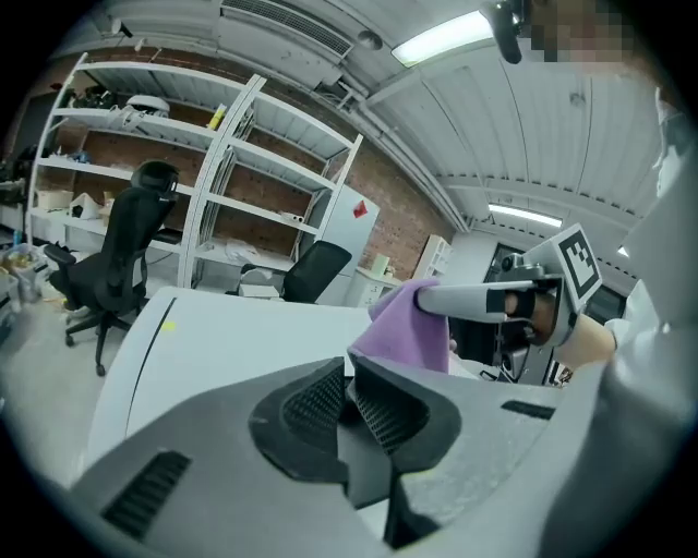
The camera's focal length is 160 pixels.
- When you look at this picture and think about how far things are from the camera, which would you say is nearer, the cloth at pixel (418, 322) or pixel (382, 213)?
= cloth at pixel (418, 322)
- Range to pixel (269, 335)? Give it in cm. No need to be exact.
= 32
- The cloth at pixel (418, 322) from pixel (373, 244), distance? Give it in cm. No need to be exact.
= 263
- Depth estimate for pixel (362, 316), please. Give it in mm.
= 623
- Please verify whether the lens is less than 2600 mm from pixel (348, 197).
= yes
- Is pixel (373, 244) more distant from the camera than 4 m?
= no
